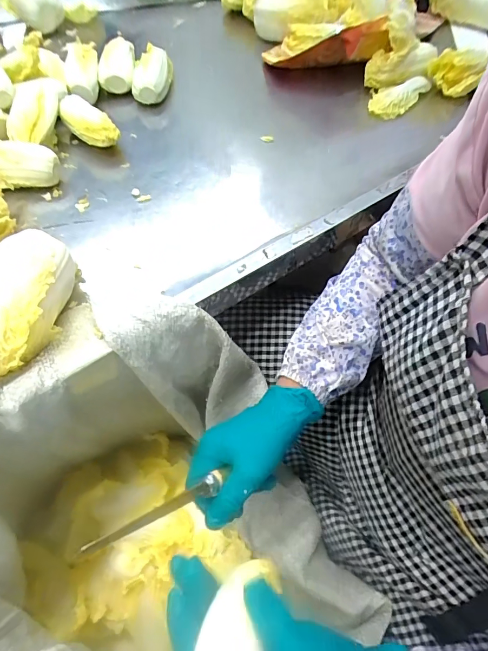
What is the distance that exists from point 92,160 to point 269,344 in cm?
35.9

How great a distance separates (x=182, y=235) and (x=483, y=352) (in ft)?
1.124

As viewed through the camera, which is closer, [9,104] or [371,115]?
[9,104]

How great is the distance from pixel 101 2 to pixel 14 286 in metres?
0.840

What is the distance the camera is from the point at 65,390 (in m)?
0.331

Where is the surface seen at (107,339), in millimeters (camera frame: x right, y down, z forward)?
(-120, 12, 337)

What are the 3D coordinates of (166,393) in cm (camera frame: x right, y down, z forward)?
(-7.9, 6.9, 38.8)

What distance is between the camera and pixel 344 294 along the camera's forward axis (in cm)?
38.4

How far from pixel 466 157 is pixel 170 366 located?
0.942 ft

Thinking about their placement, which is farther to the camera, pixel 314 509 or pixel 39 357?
pixel 314 509

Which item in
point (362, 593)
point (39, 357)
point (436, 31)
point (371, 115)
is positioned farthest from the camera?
point (436, 31)

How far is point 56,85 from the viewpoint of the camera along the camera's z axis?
531 mm

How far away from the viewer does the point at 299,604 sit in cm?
41.5

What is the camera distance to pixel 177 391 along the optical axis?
0.400m

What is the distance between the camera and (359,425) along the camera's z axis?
420 mm

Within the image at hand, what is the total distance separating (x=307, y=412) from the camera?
0.346m

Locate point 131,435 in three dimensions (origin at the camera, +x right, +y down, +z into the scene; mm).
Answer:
(-168, 164, 570)

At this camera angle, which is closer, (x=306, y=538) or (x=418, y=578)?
(x=418, y=578)

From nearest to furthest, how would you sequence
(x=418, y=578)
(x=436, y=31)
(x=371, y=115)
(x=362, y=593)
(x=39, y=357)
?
(x=39, y=357) < (x=418, y=578) < (x=362, y=593) < (x=371, y=115) < (x=436, y=31)

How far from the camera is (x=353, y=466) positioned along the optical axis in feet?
1.383

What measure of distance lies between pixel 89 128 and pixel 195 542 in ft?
1.827

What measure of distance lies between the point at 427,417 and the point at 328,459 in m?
0.233

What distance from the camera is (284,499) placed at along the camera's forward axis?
0.476m
